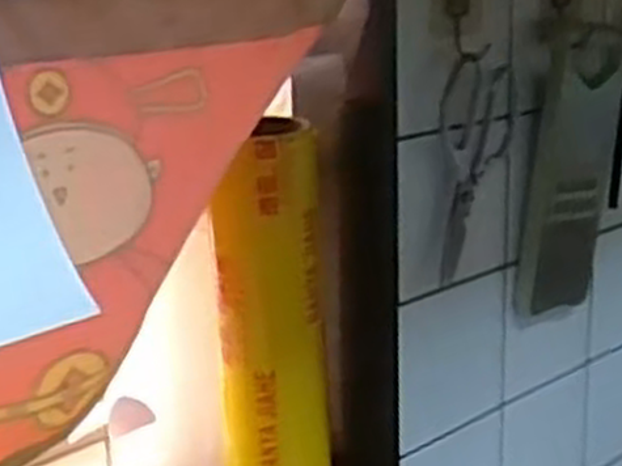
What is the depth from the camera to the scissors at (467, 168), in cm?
95.2
